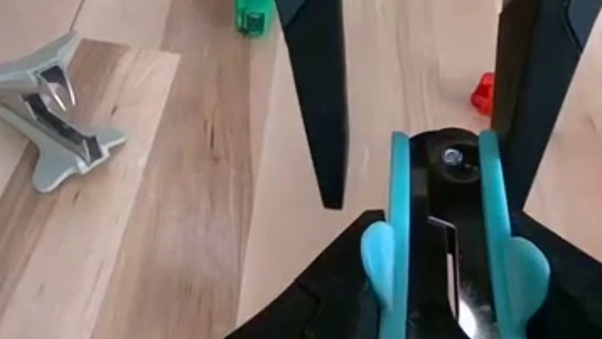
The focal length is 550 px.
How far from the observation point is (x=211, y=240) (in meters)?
0.216

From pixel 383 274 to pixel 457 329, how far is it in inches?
0.54

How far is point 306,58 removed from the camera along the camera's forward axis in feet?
0.356

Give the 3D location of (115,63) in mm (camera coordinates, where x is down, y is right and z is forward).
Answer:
(-49, -83, 264)

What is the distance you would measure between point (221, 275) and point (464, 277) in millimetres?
135

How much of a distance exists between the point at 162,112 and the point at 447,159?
16.9cm

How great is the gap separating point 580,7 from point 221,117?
7.02 inches

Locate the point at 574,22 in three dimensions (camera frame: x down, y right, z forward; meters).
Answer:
(-0.029, 0.054, 0.100)

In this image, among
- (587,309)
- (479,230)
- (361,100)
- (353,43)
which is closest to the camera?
(587,309)

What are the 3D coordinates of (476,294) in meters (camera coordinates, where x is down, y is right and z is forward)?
(0.020, 0.028, 0.084)

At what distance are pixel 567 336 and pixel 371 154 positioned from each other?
187mm

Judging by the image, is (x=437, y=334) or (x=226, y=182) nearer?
(x=437, y=334)

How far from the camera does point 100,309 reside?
19.7 centimetres

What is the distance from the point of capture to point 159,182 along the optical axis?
0.229 meters

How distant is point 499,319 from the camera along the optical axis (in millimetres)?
80

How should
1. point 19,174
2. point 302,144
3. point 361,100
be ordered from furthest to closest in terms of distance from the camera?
point 361,100 → point 302,144 → point 19,174

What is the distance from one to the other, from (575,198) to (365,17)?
6.05 inches

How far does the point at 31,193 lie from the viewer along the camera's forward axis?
0.721ft

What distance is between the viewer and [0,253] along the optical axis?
0.673 ft

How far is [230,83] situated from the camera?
0.266 meters

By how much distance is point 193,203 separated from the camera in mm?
225

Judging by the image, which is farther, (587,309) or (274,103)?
(274,103)
